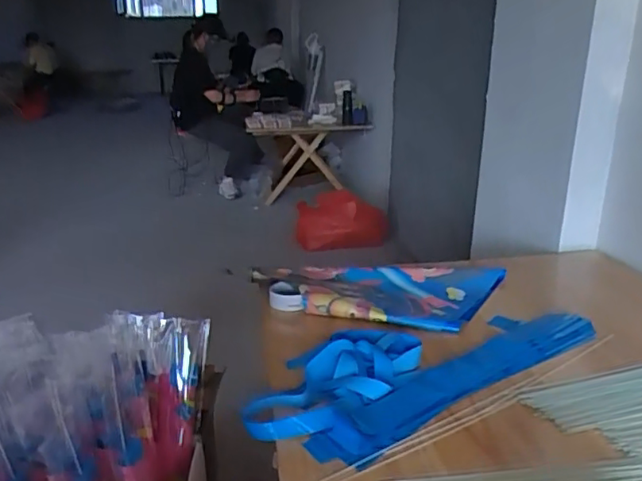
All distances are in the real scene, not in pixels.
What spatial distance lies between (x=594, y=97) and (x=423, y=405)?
0.979 metres

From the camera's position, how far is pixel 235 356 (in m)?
2.049

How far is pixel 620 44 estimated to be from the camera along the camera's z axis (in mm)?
1307

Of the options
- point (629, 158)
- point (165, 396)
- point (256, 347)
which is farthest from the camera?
point (256, 347)

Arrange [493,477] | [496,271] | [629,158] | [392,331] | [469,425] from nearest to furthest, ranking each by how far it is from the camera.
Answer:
[493,477] → [469,425] → [392,331] → [496,271] → [629,158]

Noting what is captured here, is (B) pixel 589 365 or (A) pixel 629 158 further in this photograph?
(A) pixel 629 158

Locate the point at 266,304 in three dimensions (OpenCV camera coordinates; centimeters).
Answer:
(-10.7, 12.6, 111.9)

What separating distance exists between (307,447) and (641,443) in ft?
1.307

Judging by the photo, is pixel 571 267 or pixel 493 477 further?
pixel 571 267

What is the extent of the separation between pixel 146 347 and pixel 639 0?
1.239m

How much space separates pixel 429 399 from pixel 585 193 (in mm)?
1101

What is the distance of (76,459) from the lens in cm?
56.4

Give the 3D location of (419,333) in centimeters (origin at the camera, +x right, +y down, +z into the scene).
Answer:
(16.6, 15.8, 97.9)

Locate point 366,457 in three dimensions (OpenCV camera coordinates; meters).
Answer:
(0.054, 0.258, 0.683)

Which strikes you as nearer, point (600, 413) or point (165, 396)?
point (600, 413)

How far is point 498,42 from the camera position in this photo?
161.4 centimetres

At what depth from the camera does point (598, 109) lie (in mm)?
1426

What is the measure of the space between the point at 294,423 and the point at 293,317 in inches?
14.19

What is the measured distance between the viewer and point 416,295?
1.137 metres

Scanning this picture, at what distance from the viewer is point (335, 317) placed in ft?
3.391

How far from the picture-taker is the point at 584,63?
129.9 cm

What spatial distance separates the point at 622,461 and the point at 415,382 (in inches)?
10.25

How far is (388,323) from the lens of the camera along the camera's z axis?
3.285 ft
